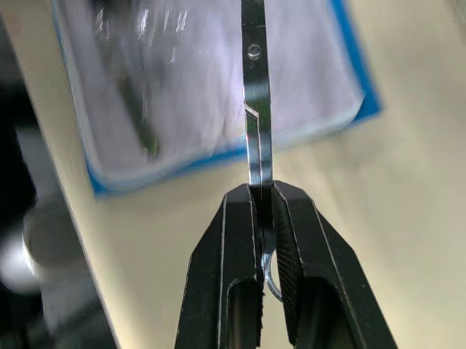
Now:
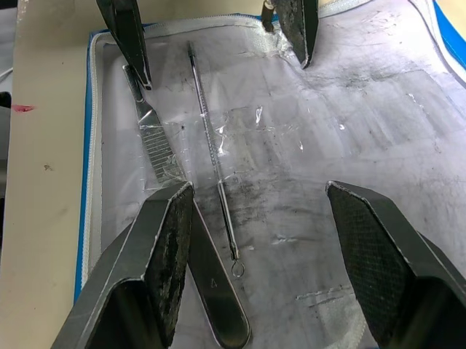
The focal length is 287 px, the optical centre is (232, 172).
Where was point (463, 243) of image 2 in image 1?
[312, 112]
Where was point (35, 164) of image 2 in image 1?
[57, 96]
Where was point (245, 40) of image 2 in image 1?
out of view
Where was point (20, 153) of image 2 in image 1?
[45, 89]
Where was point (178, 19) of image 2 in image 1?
out of view
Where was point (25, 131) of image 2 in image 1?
[42, 74]
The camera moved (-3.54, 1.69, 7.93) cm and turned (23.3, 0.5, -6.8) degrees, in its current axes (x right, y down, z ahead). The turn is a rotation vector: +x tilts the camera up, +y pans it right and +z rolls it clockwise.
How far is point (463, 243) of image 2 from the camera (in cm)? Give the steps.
In image 1: (312, 112)
Lens distortion: small
Corrected for the turn = (312, 112) rotated by (-23.3, -0.5, 6.8) degrees = (309, 240)
Parallax in x = 309 − 463 = -154 px
Pixels from centre = 309 − 232 = 77 px
Depth = (focal length × move right − pixels from centre × move ahead) ÷ parallax = (287 × (-3.54) − 77 × 7.93) ÷ (-154) = (-1015.98 − 610.61) ÷ (-154) = -1626.59 ÷ (-154) = 10.6 cm
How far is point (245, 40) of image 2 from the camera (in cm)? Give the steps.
In image 1: out of view, so can't triangulate
Estimated depth ≈ 15.0 cm
